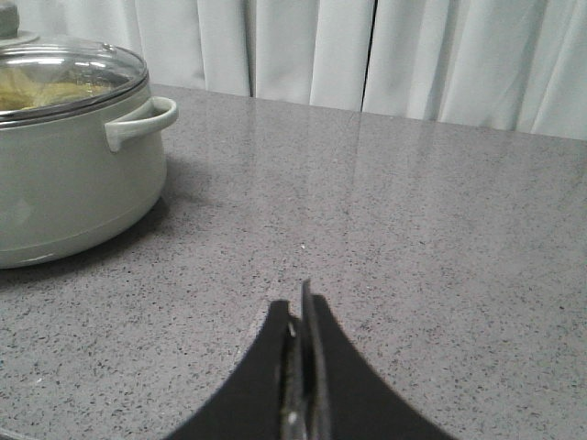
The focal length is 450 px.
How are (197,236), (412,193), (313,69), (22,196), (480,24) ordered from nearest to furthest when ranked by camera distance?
1. (22,196)
2. (197,236)
3. (412,193)
4. (480,24)
5. (313,69)

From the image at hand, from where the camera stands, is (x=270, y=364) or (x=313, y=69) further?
(x=313, y=69)

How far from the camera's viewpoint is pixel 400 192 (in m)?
0.53

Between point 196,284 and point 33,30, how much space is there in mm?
750

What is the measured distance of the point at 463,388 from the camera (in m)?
0.30

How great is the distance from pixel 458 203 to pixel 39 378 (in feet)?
1.42

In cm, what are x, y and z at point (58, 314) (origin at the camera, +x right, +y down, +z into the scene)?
(-17.7, 8.0, 34.6)

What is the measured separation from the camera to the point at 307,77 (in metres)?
0.78

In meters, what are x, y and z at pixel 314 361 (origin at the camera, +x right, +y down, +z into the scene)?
(0.004, 0.029, 0.086)

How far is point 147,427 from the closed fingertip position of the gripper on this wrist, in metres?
0.20

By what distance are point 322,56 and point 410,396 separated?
1.901 ft

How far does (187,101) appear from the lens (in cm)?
76.7

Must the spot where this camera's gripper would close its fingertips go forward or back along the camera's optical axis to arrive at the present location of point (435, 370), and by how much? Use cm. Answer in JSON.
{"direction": "forward", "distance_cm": 20.0}

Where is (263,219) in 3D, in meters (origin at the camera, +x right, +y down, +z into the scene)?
(-0.028, 0.011, 0.470)

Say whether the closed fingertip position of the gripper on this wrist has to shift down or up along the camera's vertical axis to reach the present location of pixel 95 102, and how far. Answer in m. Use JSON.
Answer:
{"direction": "up", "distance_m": 0.114}

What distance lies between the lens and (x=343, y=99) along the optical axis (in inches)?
30.24

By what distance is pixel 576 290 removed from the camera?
39.6 cm

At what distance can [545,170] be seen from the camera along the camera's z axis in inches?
23.65

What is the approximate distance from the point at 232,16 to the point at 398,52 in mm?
276

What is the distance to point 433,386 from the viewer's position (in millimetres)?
306

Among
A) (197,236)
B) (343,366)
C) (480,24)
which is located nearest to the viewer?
(343,366)

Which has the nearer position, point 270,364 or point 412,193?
point 270,364

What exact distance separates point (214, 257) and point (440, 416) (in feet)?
0.74

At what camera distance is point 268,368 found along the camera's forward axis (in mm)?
81

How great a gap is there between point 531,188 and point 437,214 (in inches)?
5.89

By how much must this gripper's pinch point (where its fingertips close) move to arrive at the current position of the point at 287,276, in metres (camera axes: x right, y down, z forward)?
(-0.006, 0.027, 0.277)

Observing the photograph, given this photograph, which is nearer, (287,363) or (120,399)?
(287,363)
